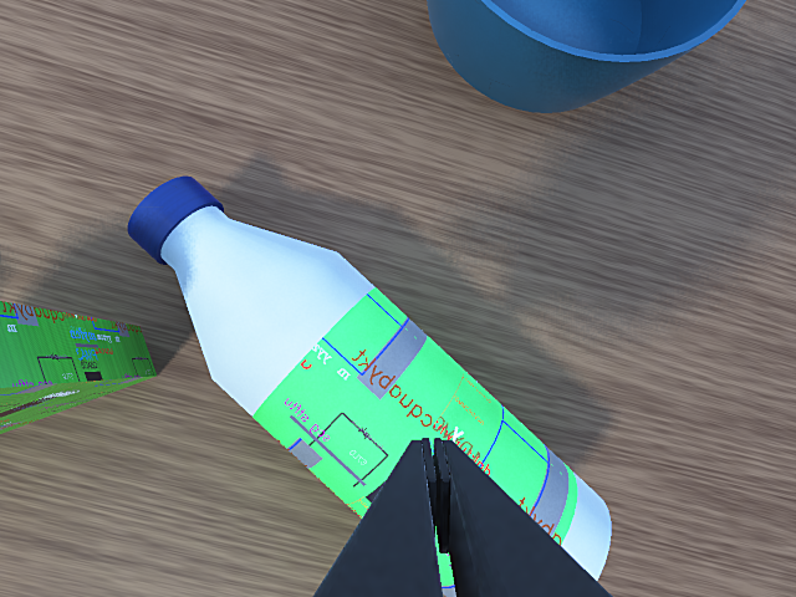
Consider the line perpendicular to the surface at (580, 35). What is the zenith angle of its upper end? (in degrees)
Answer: 0°
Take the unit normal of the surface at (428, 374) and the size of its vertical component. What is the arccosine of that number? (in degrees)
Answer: 37°
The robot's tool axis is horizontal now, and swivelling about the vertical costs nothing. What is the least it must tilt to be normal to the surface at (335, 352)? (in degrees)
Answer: 82°
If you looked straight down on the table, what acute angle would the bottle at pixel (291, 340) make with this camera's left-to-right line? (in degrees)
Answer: 43°
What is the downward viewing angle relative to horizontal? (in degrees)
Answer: 80°
